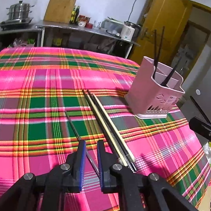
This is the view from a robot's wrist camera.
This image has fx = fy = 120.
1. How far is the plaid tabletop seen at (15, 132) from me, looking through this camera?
6.7 in
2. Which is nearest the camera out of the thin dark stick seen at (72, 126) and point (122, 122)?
the thin dark stick seen at (72, 126)
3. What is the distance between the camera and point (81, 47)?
57.1 in
